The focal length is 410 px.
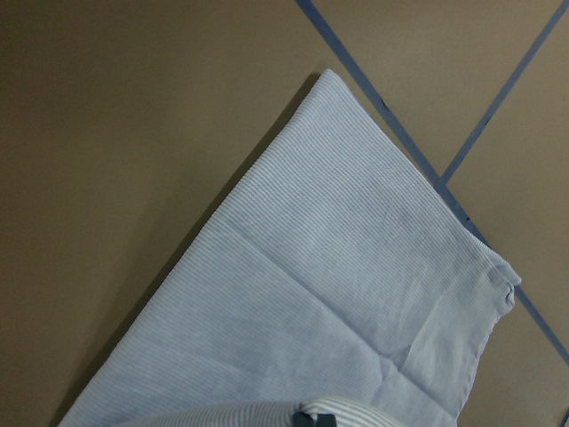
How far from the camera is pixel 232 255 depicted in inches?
10.94

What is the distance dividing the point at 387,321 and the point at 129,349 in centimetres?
20.7

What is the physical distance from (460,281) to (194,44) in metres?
0.31

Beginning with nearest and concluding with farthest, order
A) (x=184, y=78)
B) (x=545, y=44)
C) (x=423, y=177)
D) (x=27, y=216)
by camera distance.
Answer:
(x=27, y=216) < (x=184, y=78) < (x=423, y=177) < (x=545, y=44)

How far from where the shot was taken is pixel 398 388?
14.42 inches

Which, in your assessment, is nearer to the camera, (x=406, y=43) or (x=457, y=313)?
(x=406, y=43)

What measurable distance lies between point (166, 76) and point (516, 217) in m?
0.37

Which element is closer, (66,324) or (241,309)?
(66,324)

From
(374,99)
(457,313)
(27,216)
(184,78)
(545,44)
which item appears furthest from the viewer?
(545,44)

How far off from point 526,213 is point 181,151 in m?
0.37

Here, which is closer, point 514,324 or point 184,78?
point 184,78

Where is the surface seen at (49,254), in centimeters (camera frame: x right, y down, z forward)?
(-13.6, 2.2, 23.8)

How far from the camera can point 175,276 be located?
26.4 cm

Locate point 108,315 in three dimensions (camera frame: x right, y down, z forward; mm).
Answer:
(-109, 61, 254)

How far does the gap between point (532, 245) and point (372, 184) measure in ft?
0.78

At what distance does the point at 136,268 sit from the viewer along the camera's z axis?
0.851ft

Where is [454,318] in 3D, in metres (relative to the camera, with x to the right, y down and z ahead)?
(0.161, 0.097, 0.392)

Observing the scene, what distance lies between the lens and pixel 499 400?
17.74 inches

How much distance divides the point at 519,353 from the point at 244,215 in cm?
37.1

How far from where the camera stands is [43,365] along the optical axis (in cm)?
24.1

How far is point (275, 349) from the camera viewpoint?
0.978 ft

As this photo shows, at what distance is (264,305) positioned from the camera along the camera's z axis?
291mm

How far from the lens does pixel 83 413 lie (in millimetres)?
241
